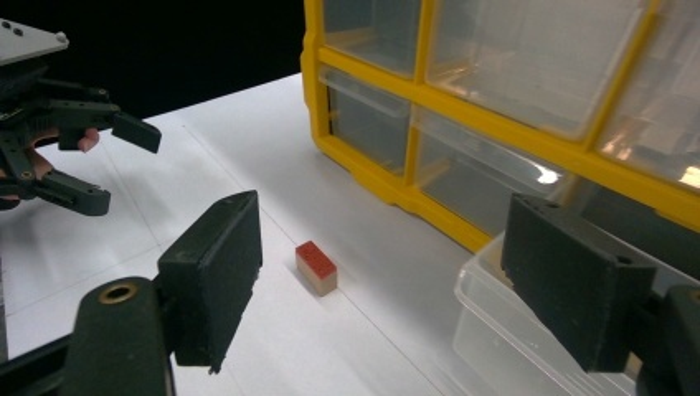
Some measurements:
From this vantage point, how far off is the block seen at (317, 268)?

approx. 26.0 cm

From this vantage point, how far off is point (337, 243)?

approx. 31.0 cm

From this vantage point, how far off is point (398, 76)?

approx. 27.6 cm

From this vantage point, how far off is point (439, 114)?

approx. 25.5 cm

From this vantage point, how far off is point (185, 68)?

approx. 80.7 cm

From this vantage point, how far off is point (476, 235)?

approx. 28.2 cm

